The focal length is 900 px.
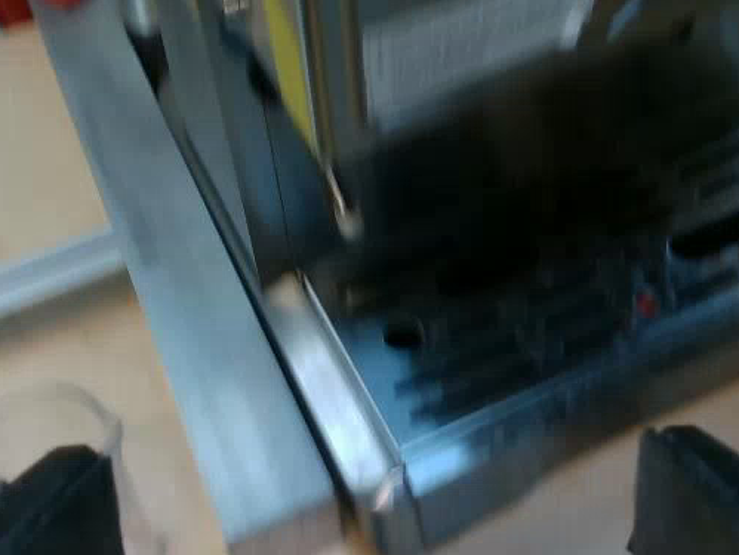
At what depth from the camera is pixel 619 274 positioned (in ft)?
1.438

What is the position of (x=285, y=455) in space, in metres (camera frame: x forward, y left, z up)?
(0.396, 0.038, -0.079)

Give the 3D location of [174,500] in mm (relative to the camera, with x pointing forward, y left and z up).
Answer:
(442, 97, -111)

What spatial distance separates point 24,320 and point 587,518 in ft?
1.036

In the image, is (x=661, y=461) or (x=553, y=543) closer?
(x=661, y=461)

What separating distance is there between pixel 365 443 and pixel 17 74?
41.4cm

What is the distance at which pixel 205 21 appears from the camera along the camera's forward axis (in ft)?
1.133

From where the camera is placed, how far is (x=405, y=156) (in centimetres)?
42.8

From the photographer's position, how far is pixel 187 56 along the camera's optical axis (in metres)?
0.409

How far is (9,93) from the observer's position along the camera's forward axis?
2.075ft

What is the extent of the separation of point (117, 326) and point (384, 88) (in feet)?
1.037

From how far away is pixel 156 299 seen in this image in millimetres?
453

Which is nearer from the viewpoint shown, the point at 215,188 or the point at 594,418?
the point at 594,418

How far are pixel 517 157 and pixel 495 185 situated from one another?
18 millimetres

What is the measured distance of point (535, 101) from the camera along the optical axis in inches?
17.43

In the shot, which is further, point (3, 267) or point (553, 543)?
point (3, 267)

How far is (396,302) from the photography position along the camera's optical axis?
1.428 ft

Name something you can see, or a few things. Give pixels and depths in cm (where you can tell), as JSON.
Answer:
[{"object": "glass", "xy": [45, 444]}, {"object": "machine", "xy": [209, 299], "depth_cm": 45.1}, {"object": "tray", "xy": [535, 358], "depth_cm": 41.2}]
